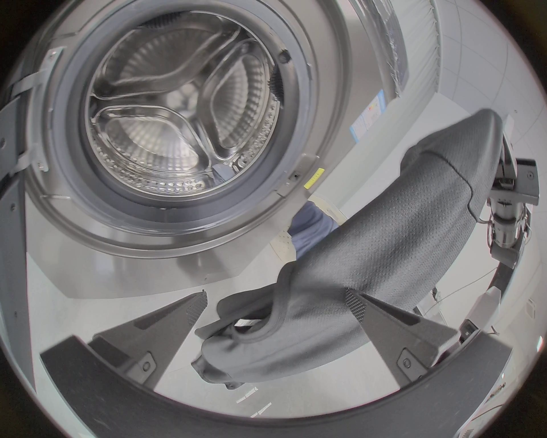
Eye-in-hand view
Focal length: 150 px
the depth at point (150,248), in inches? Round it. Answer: approx. 9 inches
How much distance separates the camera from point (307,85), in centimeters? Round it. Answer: approx. 15 centimeters
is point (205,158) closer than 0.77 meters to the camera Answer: yes
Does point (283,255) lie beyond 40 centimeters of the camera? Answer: yes
